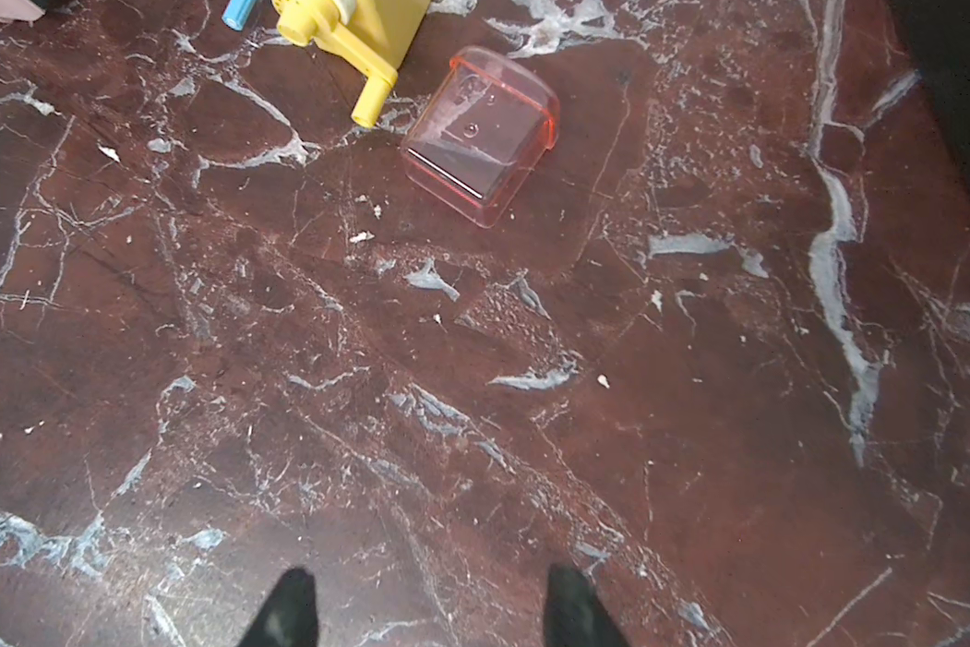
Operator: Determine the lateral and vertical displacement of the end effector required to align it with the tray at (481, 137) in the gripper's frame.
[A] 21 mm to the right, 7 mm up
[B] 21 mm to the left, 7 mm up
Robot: A
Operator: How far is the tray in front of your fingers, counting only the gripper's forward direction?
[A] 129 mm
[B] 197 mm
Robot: B
